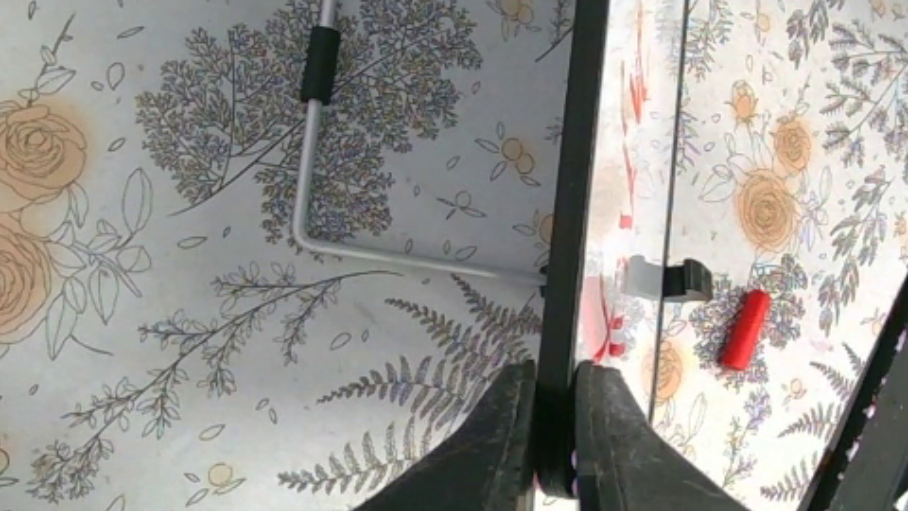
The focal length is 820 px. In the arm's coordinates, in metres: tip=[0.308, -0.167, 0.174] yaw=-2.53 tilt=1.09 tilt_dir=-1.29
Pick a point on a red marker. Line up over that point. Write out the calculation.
Red marker: at (736, 354)
Where the gripper would land: (324, 384)
Gap right in the image ≈ 0.191 m
Gap up in the image ≈ 0.014 m
Image right, in the arm's axes = (cos(yaw), sin(yaw)) = (cos(-2.53), sin(-2.53)) = (-0.819, -0.574)
Image up, in the arm's axes = (-sin(yaw), cos(yaw)) = (0.574, -0.819)
Move = gap right × image right + gap up × image up = 0.191 × (-0.819, -0.574) + 0.014 × (0.574, -0.819) = (-0.148, -0.121) m
Target = tip + move = (0.308, -0.167) + (-0.148, -0.121) = (0.160, -0.288) m
Length of the move = √((-0.148)² + (-0.121)²) = 0.191 m
Already lined up (within 0.02 m)? 0.191 ≥ 0.02, so no
